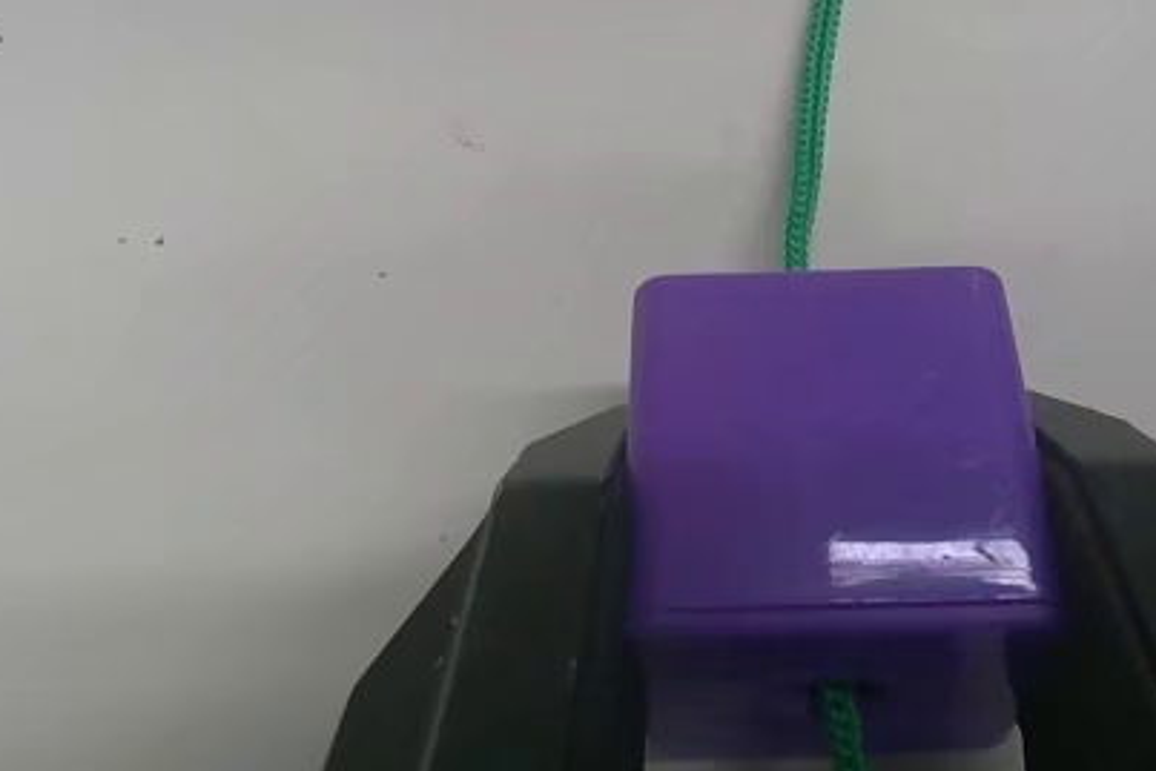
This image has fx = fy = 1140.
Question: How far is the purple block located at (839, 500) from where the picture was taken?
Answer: 7.6 cm

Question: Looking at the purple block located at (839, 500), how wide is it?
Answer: 2.8 cm

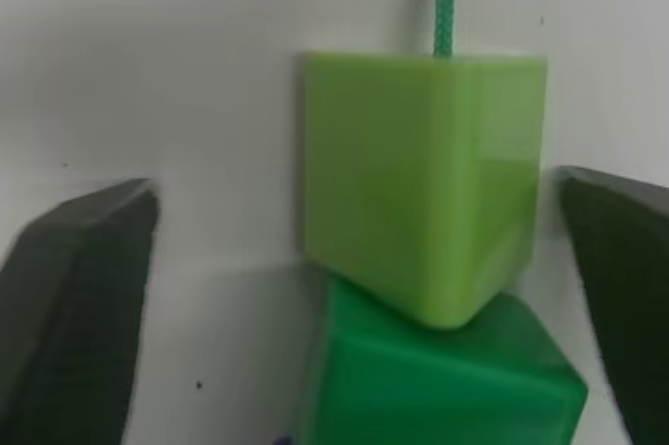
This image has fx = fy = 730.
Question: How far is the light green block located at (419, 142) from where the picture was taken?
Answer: 8.0 cm

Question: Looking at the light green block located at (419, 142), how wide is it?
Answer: 3.1 cm

